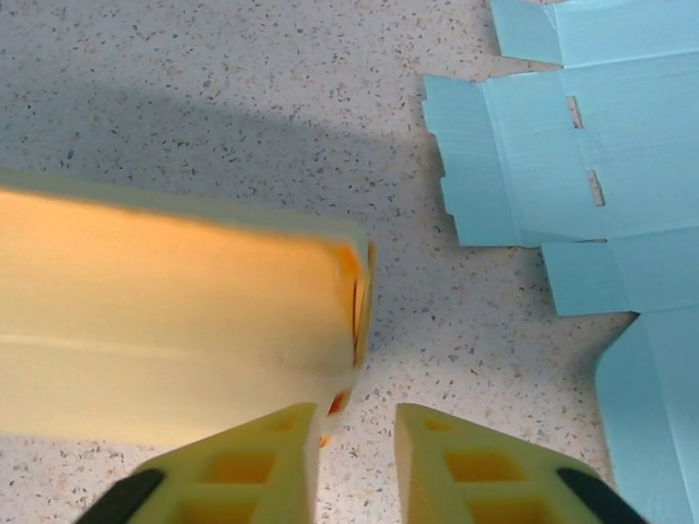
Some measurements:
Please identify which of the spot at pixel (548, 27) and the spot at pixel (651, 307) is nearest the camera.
I'd say the spot at pixel (651, 307).

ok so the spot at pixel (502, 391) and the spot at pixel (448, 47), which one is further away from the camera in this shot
The spot at pixel (448, 47), by depth.

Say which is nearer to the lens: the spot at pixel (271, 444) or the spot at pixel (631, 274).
The spot at pixel (271, 444) is closer to the camera.

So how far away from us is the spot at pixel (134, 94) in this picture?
Close to 9.6 inches.

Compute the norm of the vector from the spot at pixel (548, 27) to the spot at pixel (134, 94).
Just about 9.4 inches.

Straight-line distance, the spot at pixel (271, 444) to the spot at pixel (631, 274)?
Around 8.2 inches.

